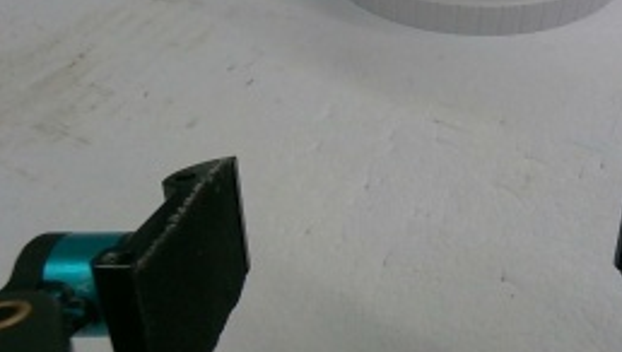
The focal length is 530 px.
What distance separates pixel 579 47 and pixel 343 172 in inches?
5.03

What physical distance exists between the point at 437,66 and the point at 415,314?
4.77 inches

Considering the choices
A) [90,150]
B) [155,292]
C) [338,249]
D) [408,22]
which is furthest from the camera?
[408,22]

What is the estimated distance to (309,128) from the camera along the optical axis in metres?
0.211

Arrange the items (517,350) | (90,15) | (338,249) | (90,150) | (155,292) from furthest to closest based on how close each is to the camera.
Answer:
(90,15), (90,150), (338,249), (517,350), (155,292)

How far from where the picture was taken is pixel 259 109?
223 millimetres

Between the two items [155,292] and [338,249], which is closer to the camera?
[155,292]

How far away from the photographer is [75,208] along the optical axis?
199 mm

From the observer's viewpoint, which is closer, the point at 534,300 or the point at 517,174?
the point at 534,300

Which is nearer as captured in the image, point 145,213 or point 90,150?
point 145,213

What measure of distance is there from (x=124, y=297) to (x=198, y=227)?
0.021 meters

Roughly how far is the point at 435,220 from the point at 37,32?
22.4 cm

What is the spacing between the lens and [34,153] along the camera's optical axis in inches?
8.73

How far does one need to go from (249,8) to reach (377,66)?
82 mm

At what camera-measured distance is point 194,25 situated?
0.273 m

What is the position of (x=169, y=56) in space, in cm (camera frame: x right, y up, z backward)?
(-6.3, 5.4, -25.7)

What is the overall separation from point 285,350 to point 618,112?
0.157 metres

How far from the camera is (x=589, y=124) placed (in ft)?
0.633

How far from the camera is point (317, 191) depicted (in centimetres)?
18.8

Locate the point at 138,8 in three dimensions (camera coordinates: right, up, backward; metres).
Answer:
(-0.086, 0.085, -0.291)

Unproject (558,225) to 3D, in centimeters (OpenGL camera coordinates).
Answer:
(8.2, -1.6, -16.4)

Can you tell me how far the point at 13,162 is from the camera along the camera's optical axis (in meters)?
0.220

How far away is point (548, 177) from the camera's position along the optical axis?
0.583 feet
